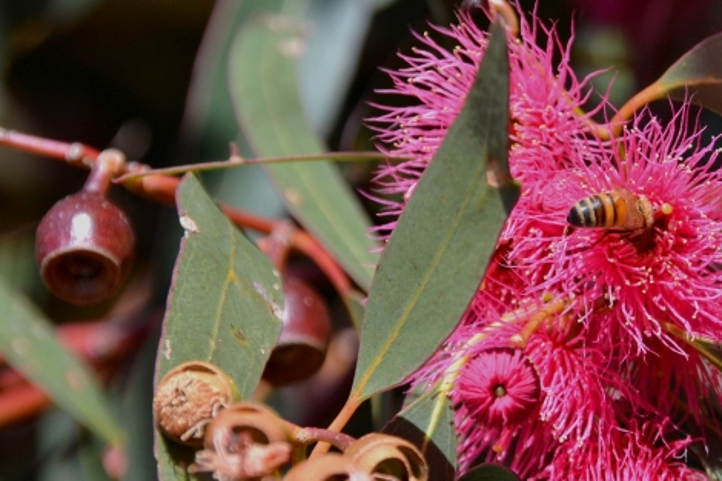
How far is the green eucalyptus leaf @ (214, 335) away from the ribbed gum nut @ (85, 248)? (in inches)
1.1 inches
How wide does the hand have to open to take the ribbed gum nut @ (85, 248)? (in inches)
0.6 inches
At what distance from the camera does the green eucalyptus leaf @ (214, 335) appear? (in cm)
20.5 centimetres
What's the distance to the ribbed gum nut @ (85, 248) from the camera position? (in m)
0.217 metres
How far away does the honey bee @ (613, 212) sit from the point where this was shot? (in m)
0.199 metres
